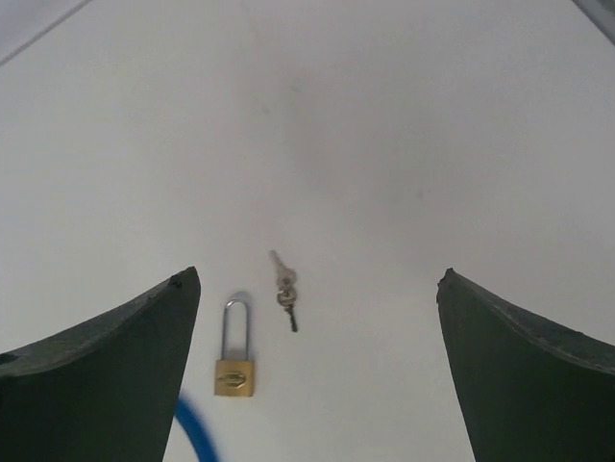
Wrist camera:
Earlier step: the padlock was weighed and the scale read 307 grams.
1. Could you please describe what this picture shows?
A brass-coloured padlock with a long shackle and a small set of keys lie on a plain pale surface, with two dark gripper fingers at the sides and part of a blue object near the bottom left.
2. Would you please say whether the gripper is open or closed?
The gripper is open.
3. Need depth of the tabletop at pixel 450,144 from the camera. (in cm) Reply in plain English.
I'd say 31.1 centimetres.
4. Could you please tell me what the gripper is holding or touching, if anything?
Nothing
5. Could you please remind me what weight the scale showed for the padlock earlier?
307 grams
